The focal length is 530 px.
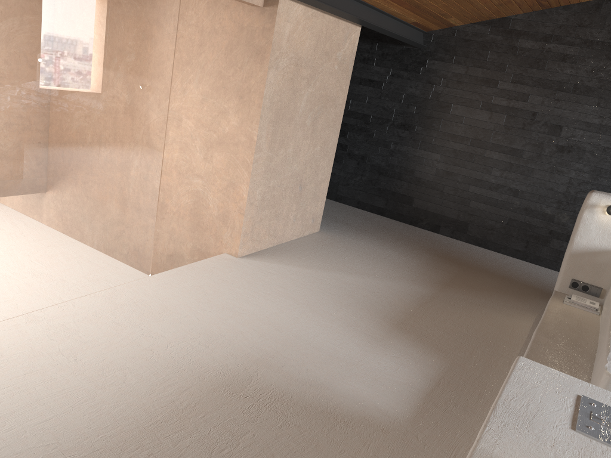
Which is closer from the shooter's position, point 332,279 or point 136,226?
point 136,226

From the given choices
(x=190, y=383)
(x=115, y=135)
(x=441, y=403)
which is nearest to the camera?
(x=190, y=383)

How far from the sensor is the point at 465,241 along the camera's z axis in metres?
6.42

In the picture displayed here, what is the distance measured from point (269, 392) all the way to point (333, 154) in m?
3.15

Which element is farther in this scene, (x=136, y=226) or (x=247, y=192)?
(x=247, y=192)

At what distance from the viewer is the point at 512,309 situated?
459 centimetres

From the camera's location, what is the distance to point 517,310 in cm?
457

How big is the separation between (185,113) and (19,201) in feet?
6.60

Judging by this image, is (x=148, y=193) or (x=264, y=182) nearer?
(x=148, y=193)

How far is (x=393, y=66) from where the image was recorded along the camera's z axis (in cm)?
649

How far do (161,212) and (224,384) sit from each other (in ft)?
8.24

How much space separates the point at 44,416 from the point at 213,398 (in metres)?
0.76

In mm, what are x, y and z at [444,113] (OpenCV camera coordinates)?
(1648, -1358, 6284)

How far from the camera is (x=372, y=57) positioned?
21.7 ft

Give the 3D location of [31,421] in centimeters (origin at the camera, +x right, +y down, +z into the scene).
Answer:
(-117, 83, 227)

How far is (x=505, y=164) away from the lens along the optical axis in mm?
6048

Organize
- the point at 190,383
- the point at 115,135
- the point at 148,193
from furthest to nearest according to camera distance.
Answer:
the point at 148,193 → the point at 115,135 → the point at 190,383

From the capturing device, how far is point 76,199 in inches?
123

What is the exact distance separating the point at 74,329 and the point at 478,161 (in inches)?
189

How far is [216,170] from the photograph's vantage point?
177 inches

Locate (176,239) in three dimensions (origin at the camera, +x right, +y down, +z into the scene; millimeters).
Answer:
(-1187, 106, 4864)

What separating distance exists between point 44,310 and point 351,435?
1933 millimetres

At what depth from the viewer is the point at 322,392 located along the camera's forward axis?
2877mm
